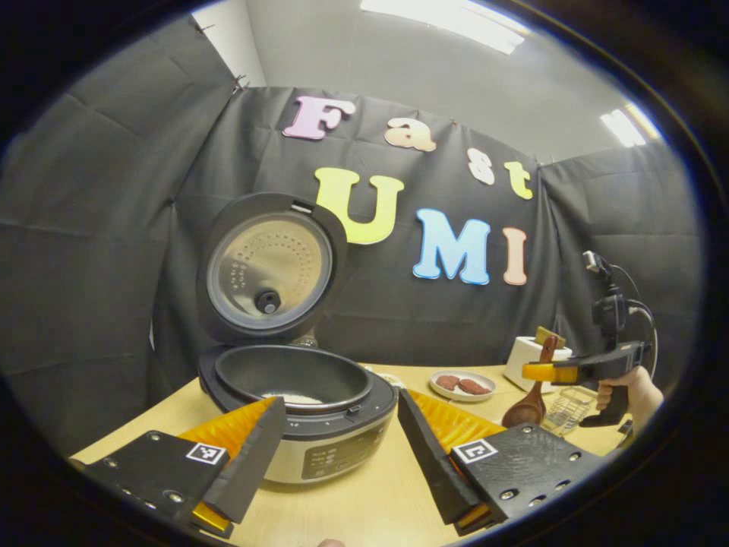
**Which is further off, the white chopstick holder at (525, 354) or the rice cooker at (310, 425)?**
the white chopstick holder

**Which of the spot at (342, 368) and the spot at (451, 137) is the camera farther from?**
the spot at (451, 137)

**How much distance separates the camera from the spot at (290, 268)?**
~0.393 m

